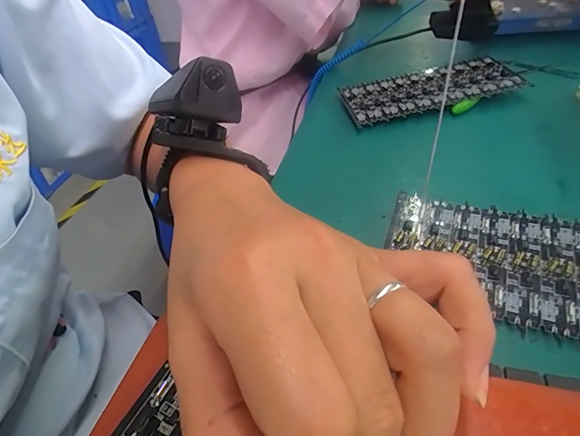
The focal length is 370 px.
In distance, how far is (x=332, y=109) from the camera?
38.8 cm

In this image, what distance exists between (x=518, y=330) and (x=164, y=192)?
19.5cm

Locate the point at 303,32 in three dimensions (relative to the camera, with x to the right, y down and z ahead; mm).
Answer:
(17, -231, 462)

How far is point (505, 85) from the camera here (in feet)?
1.157

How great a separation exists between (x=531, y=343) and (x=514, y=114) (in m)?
0.230

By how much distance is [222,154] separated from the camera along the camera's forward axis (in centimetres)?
19.8

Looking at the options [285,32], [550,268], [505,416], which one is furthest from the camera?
[285,32]

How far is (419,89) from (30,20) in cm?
31.5

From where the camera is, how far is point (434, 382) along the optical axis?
0.090m

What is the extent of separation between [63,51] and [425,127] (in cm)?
28.7

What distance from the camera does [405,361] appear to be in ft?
0.305

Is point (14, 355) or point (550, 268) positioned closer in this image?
point (14, 355)

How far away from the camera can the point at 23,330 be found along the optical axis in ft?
0.553

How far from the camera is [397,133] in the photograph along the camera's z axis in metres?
0.344

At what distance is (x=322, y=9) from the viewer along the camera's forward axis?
42.6 centimetres

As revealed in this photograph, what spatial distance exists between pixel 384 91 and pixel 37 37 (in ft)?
0.954

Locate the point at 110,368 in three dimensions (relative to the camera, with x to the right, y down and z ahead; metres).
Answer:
(-0.147, 0.123, 0.304)

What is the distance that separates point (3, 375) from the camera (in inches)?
6.28

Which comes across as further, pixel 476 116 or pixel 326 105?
pixel 326 105

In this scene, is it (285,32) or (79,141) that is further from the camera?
(285,32)

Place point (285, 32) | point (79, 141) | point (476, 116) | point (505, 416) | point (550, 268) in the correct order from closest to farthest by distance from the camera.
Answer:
point (505, 416) → point (550, 268) → point (79, 141) → point (476, 116) → point (285, 32)

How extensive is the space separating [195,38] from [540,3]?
486 millimetres

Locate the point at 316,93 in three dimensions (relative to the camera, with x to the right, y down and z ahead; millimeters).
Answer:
(32, -146, 437)
